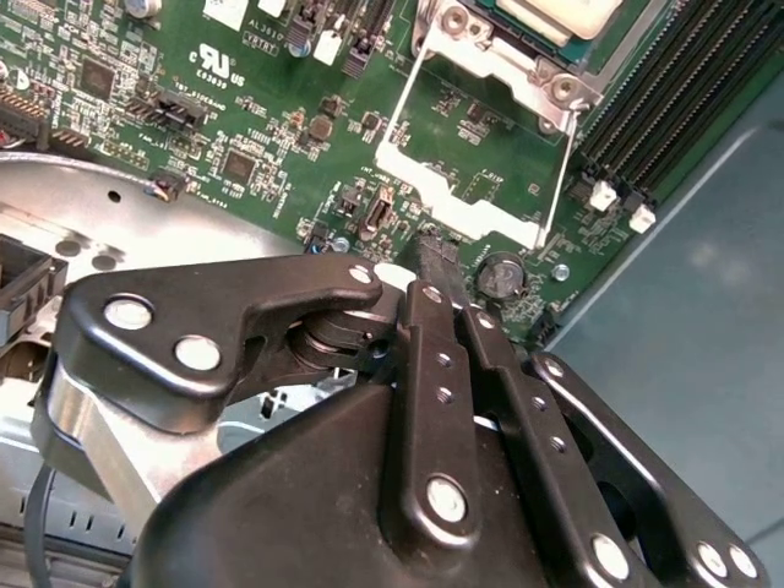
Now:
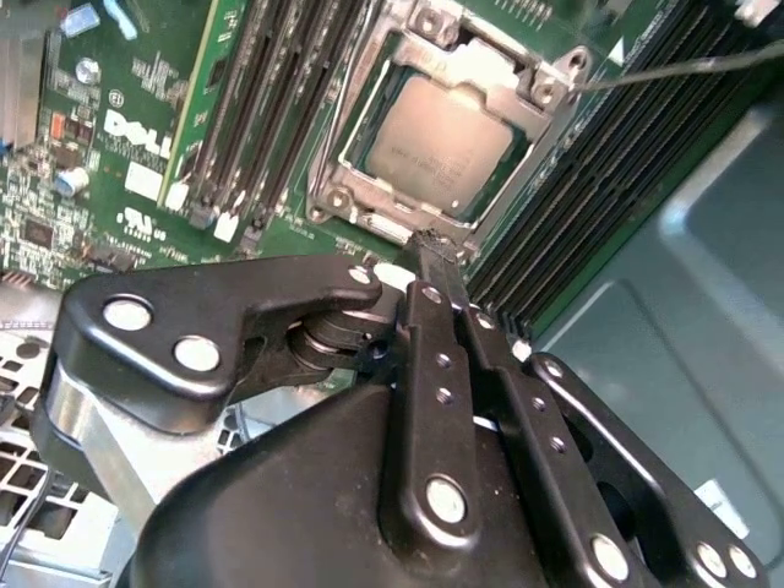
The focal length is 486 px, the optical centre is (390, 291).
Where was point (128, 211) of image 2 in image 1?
[203, 48]
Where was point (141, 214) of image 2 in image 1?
[218, 53]
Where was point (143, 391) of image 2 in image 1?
on the gripper
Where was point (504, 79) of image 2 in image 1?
out of view
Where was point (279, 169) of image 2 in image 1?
out of view
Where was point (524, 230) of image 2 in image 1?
[658, 67]
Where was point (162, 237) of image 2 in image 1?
[240, 82]
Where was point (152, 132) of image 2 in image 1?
out of view
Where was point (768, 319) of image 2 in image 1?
out of view
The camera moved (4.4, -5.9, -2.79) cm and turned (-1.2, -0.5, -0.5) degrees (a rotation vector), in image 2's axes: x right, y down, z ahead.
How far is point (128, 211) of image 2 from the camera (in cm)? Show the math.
Same point in image 1: (203, 48)
Lens distortion: small
With the camera's turn undone = (203, 48) rotated by (1.2, 0.5, 0.5) degrees = (208, 34)
Shift in y = 34 - 211 = -177 px
Pixels from centre = 34 - 291 = -257 px
Depth = (focal length × move down - pixels from centre × move ahead) / shift = (486 × (-5.9) - (-257) × (-2.79)) / (-177) = (-2867.4 - 717.03) / (-177) = -3584.43 / (-177) = 20.3 cm
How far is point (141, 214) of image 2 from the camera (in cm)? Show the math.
Same point in image 1: (218, 53)
Lens distortion: small
With the camera's turn undone = (218, 53) rotated by (1.2, 0.5, 0.5) degrees = (223, 40)
Shift in y = 40 - 214 = -174 px
Pixels from centre = 40 - 291 = -251 px
Depth = (focal length × move down - pixels from centre × move ahead) / shift = (486 × (-5.9) - (-251) × (-2.79)) / (-174) = (-2867.4 - 700.29) / (-174) = -3567.69 / (-174) = 20.5 cm
